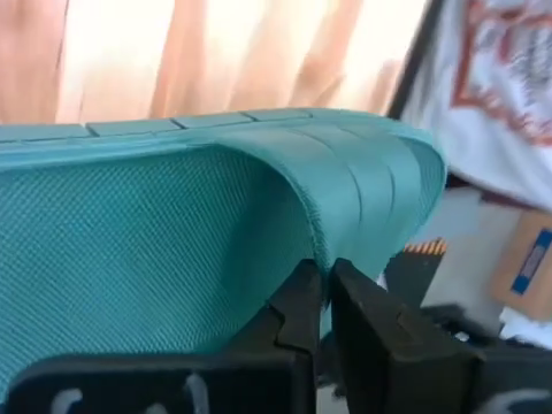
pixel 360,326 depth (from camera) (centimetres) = 7.0
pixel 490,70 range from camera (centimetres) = 57.2
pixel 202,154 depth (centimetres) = 12.4
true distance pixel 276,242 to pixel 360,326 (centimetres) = 7.3
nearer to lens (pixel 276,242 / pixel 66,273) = pixel 66,273
